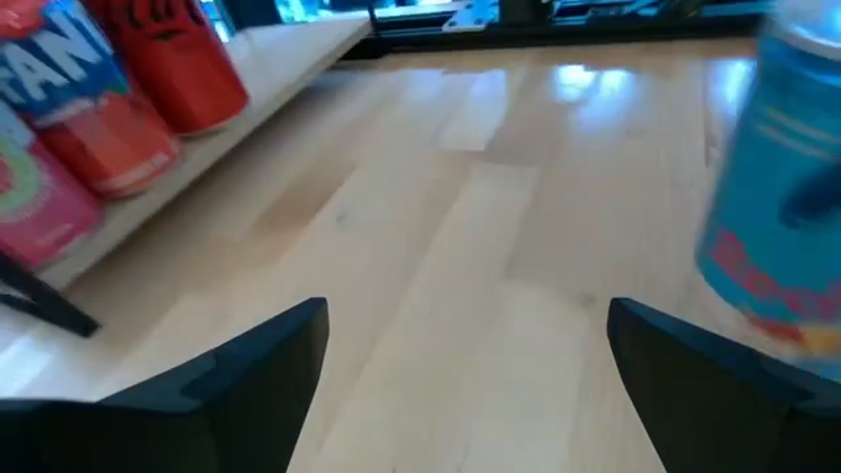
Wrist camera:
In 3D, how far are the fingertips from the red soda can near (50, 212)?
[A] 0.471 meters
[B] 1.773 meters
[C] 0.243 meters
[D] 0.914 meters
C
